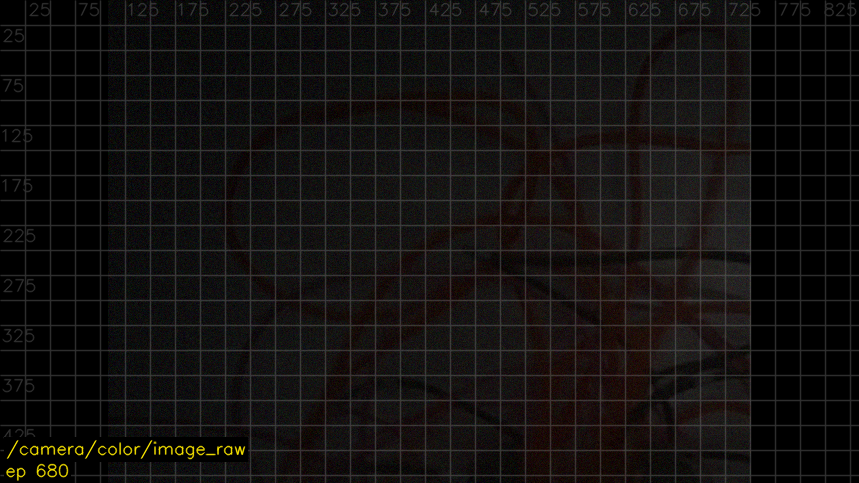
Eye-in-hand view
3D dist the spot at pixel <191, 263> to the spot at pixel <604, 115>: 8.2 centimetres
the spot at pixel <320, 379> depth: 18.6 centimetres
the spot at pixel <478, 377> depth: 18.1 centimetres
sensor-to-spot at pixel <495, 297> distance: 17.9 centimetres
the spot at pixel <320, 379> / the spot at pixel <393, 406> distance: 1.5 centimetres
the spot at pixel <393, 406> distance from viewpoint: 18.3 centimetres
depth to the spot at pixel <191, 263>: 18.7 centimetres
